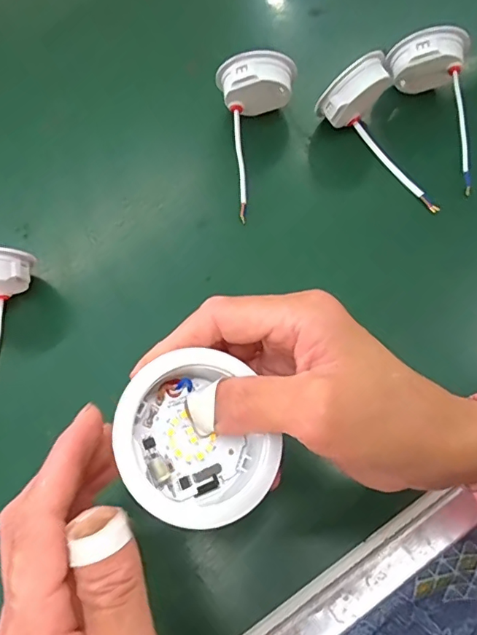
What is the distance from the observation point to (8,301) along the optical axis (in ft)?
1.274

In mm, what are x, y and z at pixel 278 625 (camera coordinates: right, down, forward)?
(24, 184, 294)

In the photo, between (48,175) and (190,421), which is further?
(48,175)

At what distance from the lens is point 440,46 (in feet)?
1.415

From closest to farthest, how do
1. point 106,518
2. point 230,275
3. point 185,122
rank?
point 106,518
point 230,275
point 185,122

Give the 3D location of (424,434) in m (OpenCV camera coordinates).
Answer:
(0.072, 0.046, 0.192)

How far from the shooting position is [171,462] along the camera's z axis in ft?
0.711

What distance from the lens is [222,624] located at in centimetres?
39.3

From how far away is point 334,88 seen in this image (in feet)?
1.392

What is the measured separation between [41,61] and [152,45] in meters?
0.122

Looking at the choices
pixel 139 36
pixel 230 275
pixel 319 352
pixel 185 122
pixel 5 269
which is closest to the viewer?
pixel 319 352

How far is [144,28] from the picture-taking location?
53.5 centimetres

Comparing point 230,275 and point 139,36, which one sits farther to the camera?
point 139,36

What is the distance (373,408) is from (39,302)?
0.299 meters

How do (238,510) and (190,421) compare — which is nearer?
(238,510)

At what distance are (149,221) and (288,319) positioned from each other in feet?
0.816

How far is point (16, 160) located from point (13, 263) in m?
0.194

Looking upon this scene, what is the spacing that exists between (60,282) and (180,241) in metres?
0.103

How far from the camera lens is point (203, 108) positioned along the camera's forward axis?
470 millimetres

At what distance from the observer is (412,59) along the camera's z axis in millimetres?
447

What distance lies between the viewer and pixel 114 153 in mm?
470

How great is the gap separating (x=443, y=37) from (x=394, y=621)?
0.471 metres

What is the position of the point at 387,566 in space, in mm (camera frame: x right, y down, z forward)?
(91, 152, 301)
